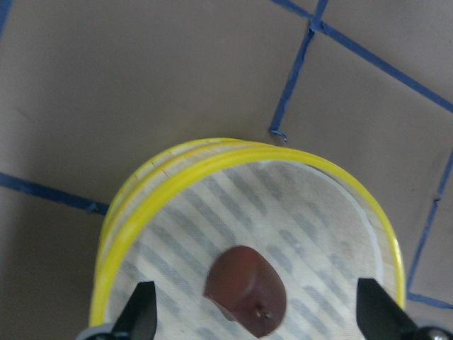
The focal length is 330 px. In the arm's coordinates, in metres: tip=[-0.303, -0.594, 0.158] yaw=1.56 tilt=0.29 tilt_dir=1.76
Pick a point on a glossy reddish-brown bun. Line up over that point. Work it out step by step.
Glossy reddish-brown bun: pixel (244, 286)
Where the gripper would land: (216, 246)
Offset right in the picture ≈ 0.013 m
Offset up in the picture ≈ -0.021 m
Picture right, in the arm's axes = (cos(yaw), sin(yaw)) = (cos(1.56), sin(1.56)) = (0.011, 1.000)
Picture up, in the arm's axes = (-sin(yaw), cos(yaw)) = (-1.000, 0.011)
Move = offset right × picture right + offset up × picture up = 0.013 × (0.011, 1.000) + (-0.021) × (-1.000, 0.011) = (0.021, 0.013) m
New position = tip + move = (-0.303, -0.594) + (0.021, 0.013) = (-0.282, -0.581) m
Distance to move = √(0.021² + 0.013²) = 0.025 m
Lined up to begin with (within 0.02 m)? 0.025 ≥ 0.02, so no
